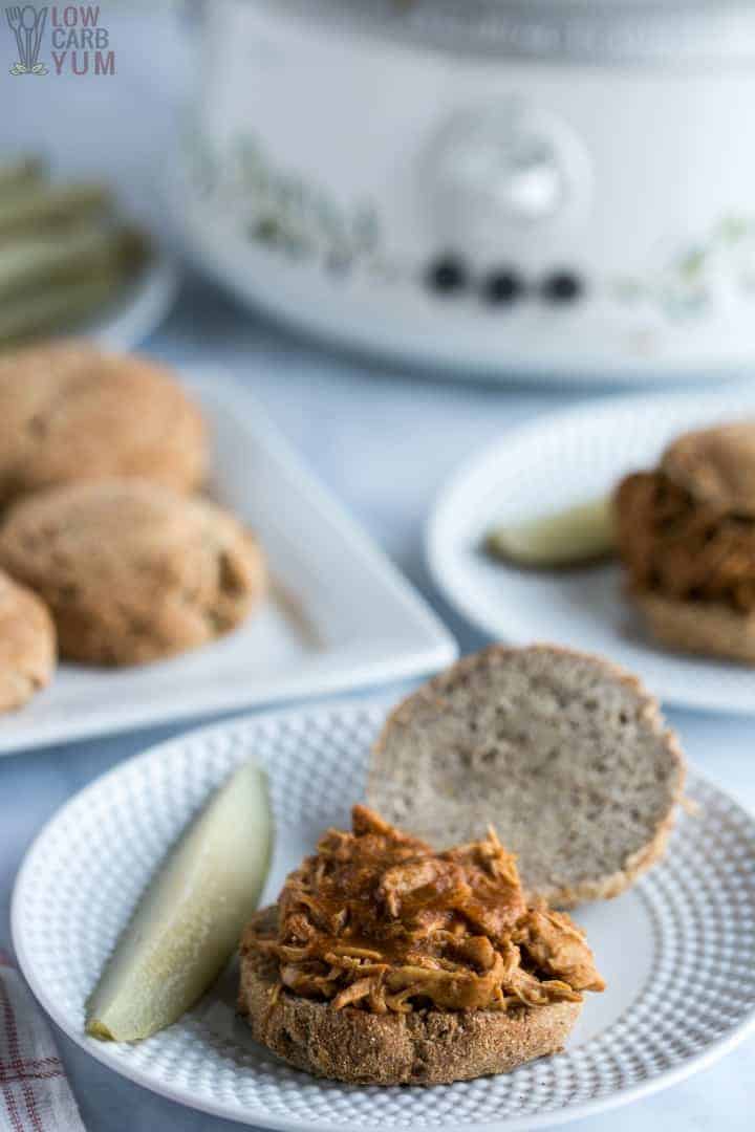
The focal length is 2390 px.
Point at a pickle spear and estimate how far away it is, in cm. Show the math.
Pixel: (188, 915)
Endpoints: (115, 1039), (265, 777)
Size in pixels = √((265 − 115)² + (1039 − 777)²) = 302 px
True size ≈ 7.9 cm
Distance from the camera = focal length × true size ÷ size in pixels = 2390 × 7.9 ÷ 302 = 62.5 cm
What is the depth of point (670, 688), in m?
0.73
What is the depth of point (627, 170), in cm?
85.8
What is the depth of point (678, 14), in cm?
83.8
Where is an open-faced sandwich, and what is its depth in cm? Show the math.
Pixel: (409, 962)
Endpoints: (242, 952), (599, 976)
Size in pixels = √((599 − 242)² + (976 − 952)²) = 358 px
True size ≈ 8.9 cm
Distance from the camera = focal length × true size ÷ size in pixels = 2390 × 8.9 ÷ 358 = 59.4 cm
